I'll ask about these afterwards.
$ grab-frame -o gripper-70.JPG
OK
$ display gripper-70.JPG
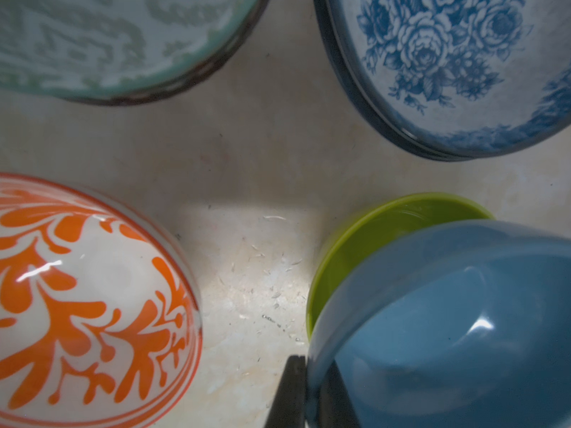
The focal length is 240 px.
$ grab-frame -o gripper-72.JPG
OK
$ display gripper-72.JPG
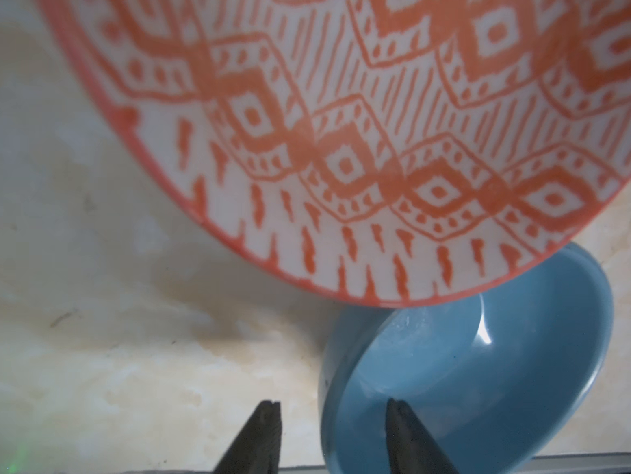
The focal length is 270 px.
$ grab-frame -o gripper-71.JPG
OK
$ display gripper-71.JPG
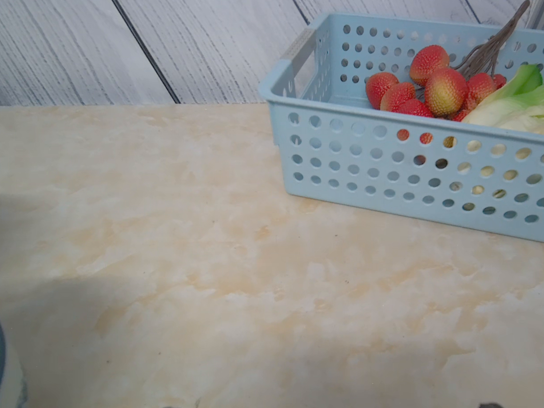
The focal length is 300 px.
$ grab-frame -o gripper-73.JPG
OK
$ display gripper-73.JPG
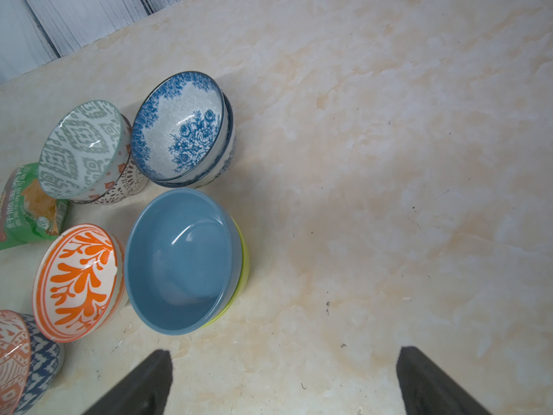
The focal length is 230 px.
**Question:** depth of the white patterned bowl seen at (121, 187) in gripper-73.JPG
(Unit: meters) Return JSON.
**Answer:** {"estimate_m": 0.278}

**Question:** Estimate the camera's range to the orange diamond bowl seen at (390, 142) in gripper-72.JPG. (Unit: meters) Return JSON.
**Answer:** {"estimate_m": 0.088}

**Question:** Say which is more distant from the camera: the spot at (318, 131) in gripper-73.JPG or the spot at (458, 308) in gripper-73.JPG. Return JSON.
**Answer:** {"estimate": "spot at (318, 131) in gripper-73.JPG"}

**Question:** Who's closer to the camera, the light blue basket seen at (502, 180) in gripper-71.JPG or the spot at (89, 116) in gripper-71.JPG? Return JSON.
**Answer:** {"estimate": "light blue basket seen at (502, 180) in gripper-71.JPG"}

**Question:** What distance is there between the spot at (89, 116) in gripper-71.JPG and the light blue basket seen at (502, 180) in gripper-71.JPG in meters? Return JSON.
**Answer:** {"estimate_m": 0.406}

